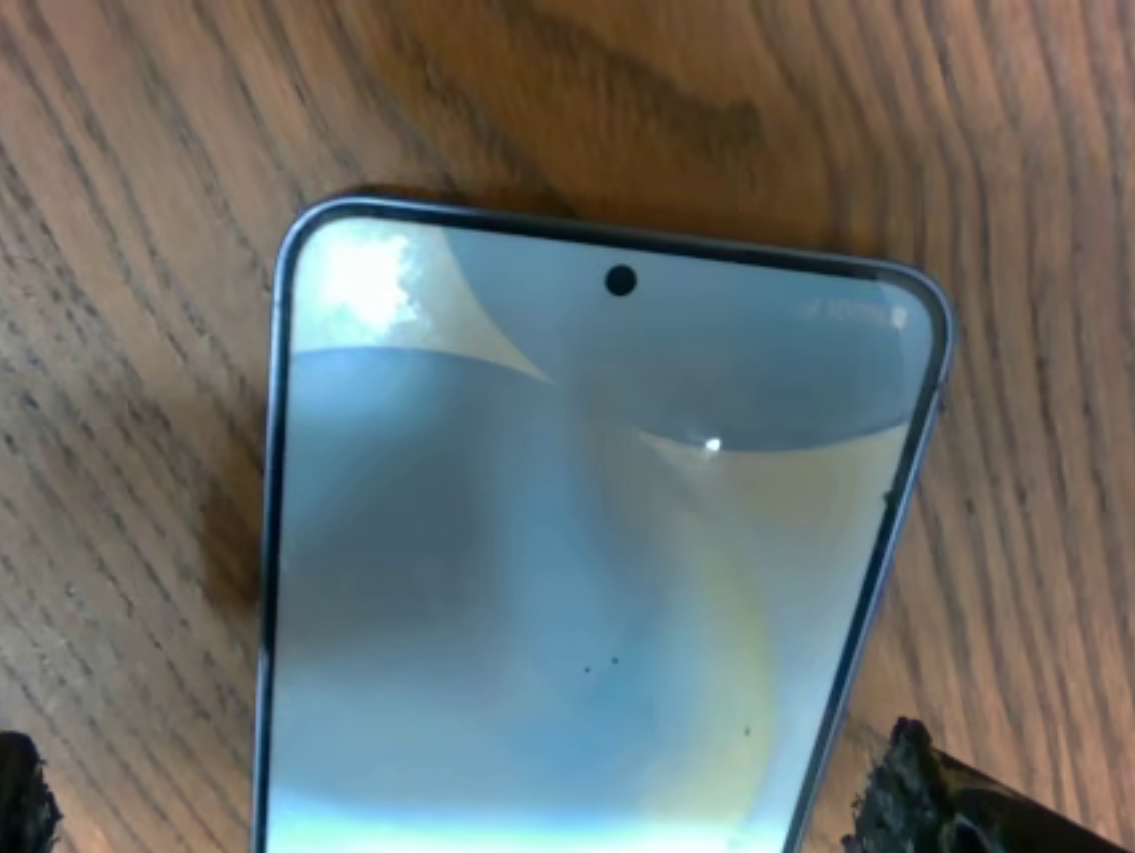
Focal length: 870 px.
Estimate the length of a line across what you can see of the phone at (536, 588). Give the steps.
True size: about 8.2 cm
Opposite edges: (264, 575), (873, 606)
Size in the image = sqrt((873 - 264)^2 + (606 - 575)^2) = 610 px
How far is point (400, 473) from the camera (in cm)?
10.8
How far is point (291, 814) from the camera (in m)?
0.127
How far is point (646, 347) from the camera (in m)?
0.102
